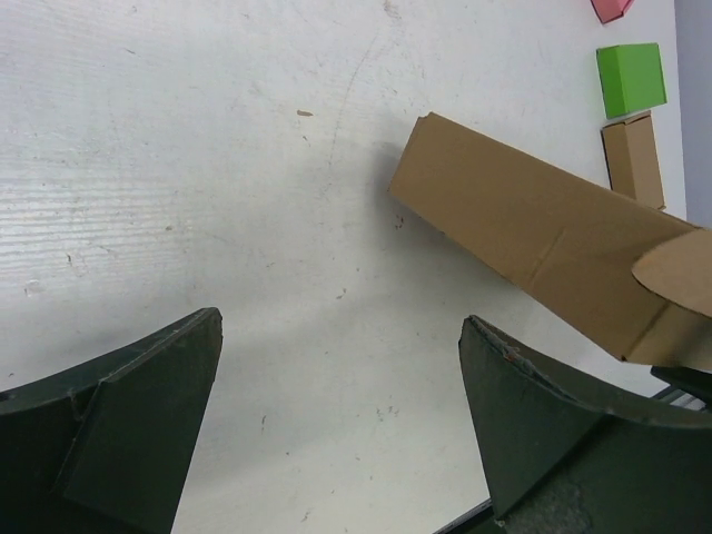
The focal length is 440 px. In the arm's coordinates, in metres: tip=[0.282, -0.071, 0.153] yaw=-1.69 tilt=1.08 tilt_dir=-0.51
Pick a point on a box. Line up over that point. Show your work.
Box: pixel (562, 236)
Spot straight below the gripper: (211, 311)
Gap right in the picture ≈ 0.122 m
Gap up in the picture ≈ 0.039 m
Picture right, in the arm's axes = (cos(yaw), sin(yaw)) = (cos(-1.69), sin(-1.69)) = (-0.119, -0.993)
Picture up, in the arm's axes = (-sin(yaw), cos(yaw)) = (0.993, -0.119)
Move = gap right * picture right + gap up * picture up = 0.122 * (-0.119, -0.993) + 0.039 * (0.993, -0.119) = (0.024, -0.126) m
Goal = tip + move = (0.282, -0.071) + (0.024, -0.126) = (0.306, -0.197) m
Length of the move = sqrt(0.024^2 + (-0.126)^2) = 0.128 m
Lined up before the move (within 0.02 m)? 0.128 >= 0.02, so no
